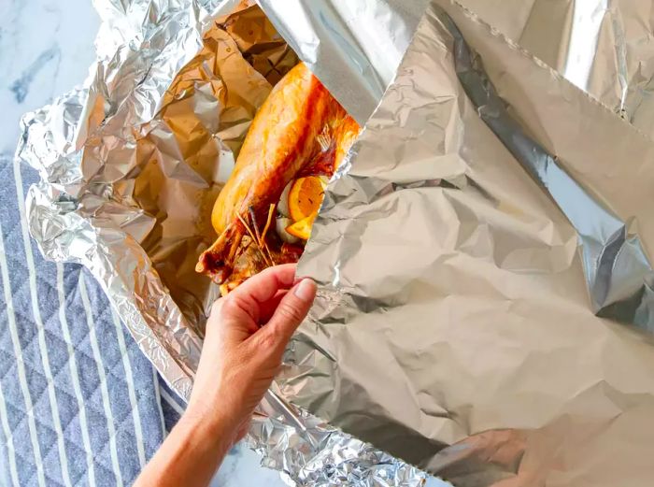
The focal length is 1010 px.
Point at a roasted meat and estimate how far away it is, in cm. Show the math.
Location: (267, 175)
Edge pixels: (222, 291), (321, 85)
Apparent span = √((321 − 222)² + (291 − 85)²) = 229 px
Real span ≈ 22.0 cm
Distance = focal length × real span ÷ apparent span = 1010 × 22.0 ÷ 229 = 97.0 cm
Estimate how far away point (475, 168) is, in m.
0.804
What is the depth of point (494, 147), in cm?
80.3
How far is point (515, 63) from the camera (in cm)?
80.3
